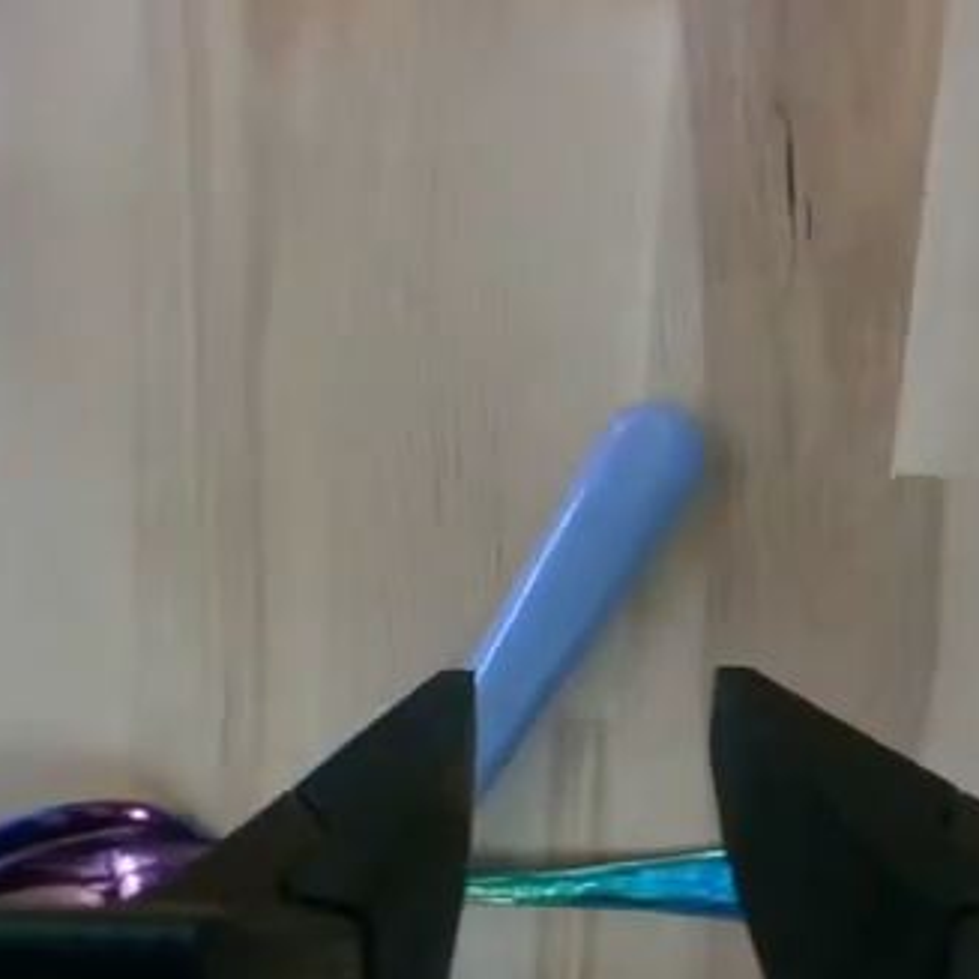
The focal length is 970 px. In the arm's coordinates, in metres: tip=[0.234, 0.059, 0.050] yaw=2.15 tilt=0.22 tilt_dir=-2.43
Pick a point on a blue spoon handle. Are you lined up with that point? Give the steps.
Blue spoon handle: at (576, 564)
Going straight down, the gripper lands at: (588, 609)
Offset right in the image ≈ -0.002 m
Offset up in the image ≈ 0.007 m
Image right, in the arm's axes = (cos(yaw), sin(yaw)) = (cos(2.15), sin(2.15)) = (-0.547, 0.837)
Image up, in the arm's axes = (-sin(yaw), cos(yaw)) = (-0.837, -0.547)
Move = offset right × image right + offset up × image up = -0.002 × (-0.547, 0.837) + 0.007 × (-0.837, -0.547) = (-0.005, -0.006) m
Goal = tip + move = (0.234, 0.059) + (-0.005, -0.006) = (0.229, 0.053) m
Distance to move = √((-0.005)² + (-0.006)²) = 0.008 m
Lined up (within 0.02 m)? 0.008 < 0.02, so yes
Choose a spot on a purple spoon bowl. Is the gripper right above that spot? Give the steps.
Purple spoon bowl: at (46, 854)
Going straight down, the gripper lands at: (588, 609)
Offset right in the image ≈ -0.098 m
Offset up in the image ≈ -0.044 m
Image right, in the arm's axes = (cos(yaw), sin(yaw)) = (cos(2.15), sin(2.15)) = (-0.547, 0.837)
Image up, in the arm's axes = (-sin(yaw), cos(yaw)) = (-0.837, -0.547)
Move = offset right × image right + offset up × image up = -0.098 × (-0.547, 0.837) + (-0.044) × (-0.837, -0.547) = (0.090, -0.058) m
Goal = tip + move = (0.234, 0.059) + (0.090, -0.058) = (0.324, 0.001) m
Distance to move = √(0.090² + (-0.058)²) = 0.107 m
Lined up (within 0.02 m)? 0.107 ≥ 0.02, so no
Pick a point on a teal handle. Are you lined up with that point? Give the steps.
Teal handle: at (600, 878)
Going straight down, the gripper lands at: (588, 609)
Offset right in the image ≈ 0.002 m
Offset up in the image ≈ -0.052 m
Image right, in the arm's axes = (cos(yaw), sin(yaw)) = (cos(2.15), sin(2.15)) = (-0.547, 0.837)
Image up, in the arm's axes = (-sin(yaw), cos(yaw)) = (-0.837, -0.547)
Move = offset right × image right + offset up × image up = 0.002 × (-0.547, 0.837) + (-0.052) × (-0.837, -0.547) = (0.042, 0.030) m
Goal = tip + move = (0.234, 0.059) + (0.042, 0.030) = (0.276, 0.089) m
Distance to move = √(0.042² + 0.030²) = 0.052 m
Lined up (within 0.02 m)? 0.052 ≥ 0.02, so no
